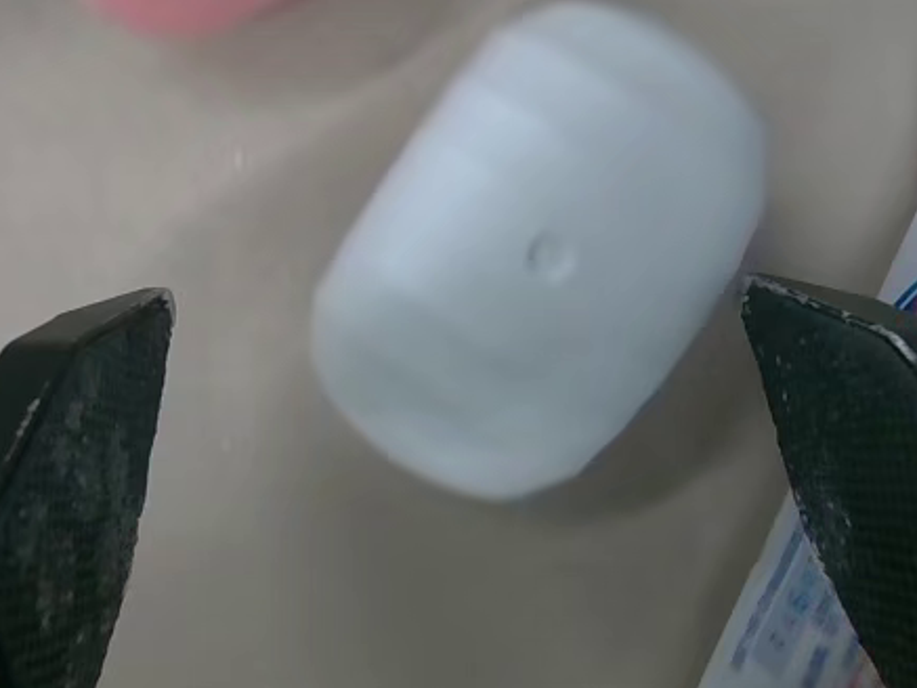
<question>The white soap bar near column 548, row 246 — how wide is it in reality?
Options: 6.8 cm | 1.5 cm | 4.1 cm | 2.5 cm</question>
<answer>4.1 cm</answer>
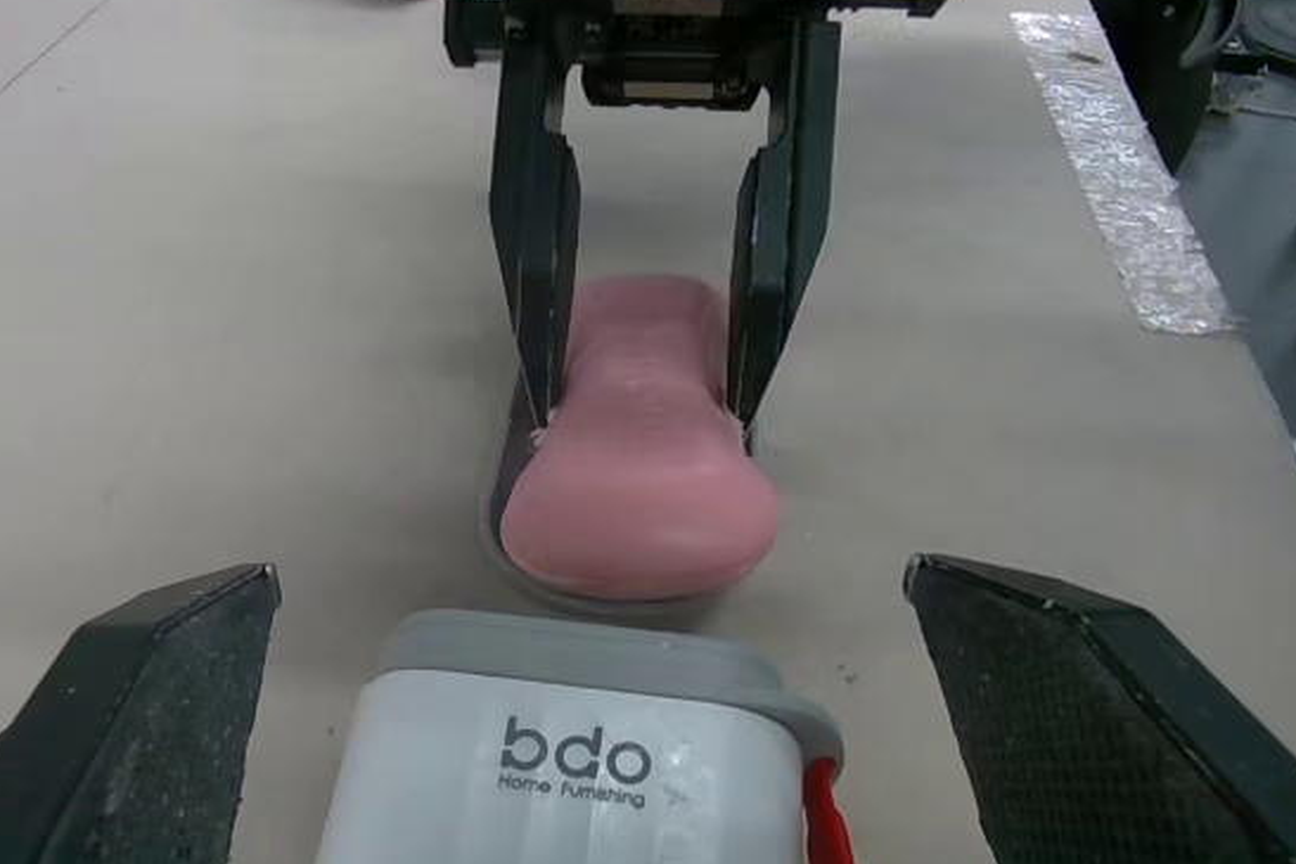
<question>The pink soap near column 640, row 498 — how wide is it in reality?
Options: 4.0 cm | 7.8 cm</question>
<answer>4.0 cm</answer>
